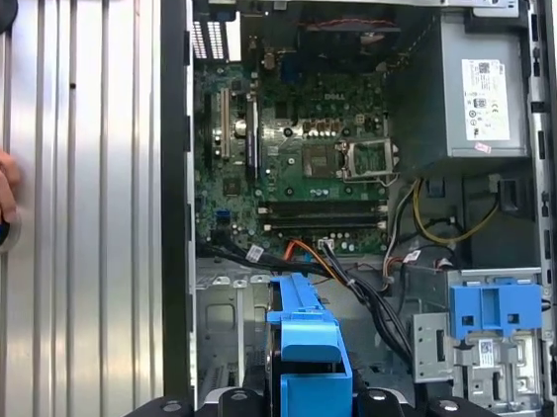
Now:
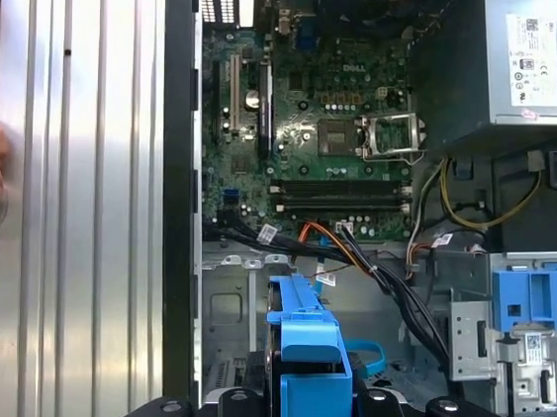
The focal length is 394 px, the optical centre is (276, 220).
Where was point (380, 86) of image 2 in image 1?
[358, 113]
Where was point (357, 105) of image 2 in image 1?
[337, 131]
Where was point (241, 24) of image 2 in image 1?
[230, 59]
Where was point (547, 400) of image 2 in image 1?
[498, 398]
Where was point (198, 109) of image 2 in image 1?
[190, 150]
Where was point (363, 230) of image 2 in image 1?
[344, 246]
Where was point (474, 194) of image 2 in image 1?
[446, 210]
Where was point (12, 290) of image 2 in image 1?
[26, 304]
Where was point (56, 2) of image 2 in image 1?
[62, 40]
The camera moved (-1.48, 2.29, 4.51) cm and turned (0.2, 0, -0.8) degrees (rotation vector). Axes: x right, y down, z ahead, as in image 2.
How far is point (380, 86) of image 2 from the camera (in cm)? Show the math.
In image 1: (358, 113)
Lens distortion: small
Corrected for the turn = (358, 113) rotated by (-0.2, 0, 0.8) degrees = (359, 116)
Parallax in y = 116 - 86 = 30 px
Pixels from centre = 116 - 220 = -104 px
Depth = (focal length * move down - pixels from centre * move ahead) / parallax = (394 * 2.29 - (-104) * 4.51) / 30 = (902.26 - (-469.04)) / 30 = 1371.3 / 30 = 45.7 cm
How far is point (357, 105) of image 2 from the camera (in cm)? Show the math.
In image 1: (337, 131)
Lens distortion: small
Corrected for the turn = (337, 131) rotated by (-0.2, 0, 0.8) degrees = (338, 133)
Parallax in y = 133 - 105 = 28 px
Pixels from centre = 133 - 220 = -87 px
Depth = (focal length * move down - pixels from centre * move ahead) / parallax = (394 * 2.29 - (-87) * 4.51) / 28 = (902.26 - (-392.37)) / 28 = 1294.63 / 28 = 46.2 cm
